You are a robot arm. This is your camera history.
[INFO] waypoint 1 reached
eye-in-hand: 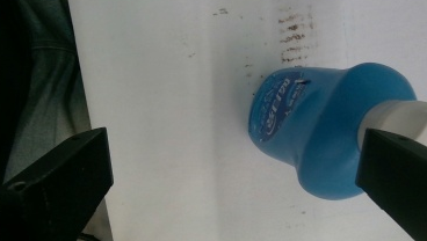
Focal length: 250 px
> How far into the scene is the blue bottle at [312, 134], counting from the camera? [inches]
6.1 inches
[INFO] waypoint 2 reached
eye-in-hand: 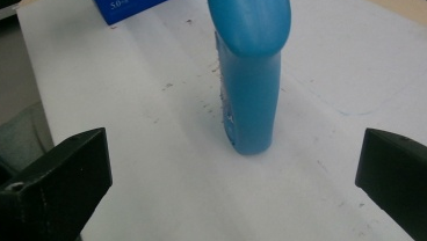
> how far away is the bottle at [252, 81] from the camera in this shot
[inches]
7.1 inches
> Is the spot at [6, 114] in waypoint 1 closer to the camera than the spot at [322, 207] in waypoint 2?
no
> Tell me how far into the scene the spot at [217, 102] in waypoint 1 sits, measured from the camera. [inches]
11.5 inches
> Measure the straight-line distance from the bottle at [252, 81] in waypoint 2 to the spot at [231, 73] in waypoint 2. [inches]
0.6 inches
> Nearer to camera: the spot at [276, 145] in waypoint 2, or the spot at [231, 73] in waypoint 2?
the spot at [231, 73] in waypoint 2
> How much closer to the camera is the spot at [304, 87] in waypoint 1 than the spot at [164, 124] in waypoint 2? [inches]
4.9 inches
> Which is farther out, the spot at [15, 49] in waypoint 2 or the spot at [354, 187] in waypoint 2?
the spot at [15, 49] in waypoint 2
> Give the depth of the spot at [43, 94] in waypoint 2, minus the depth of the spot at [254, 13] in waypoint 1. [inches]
3.3 inches
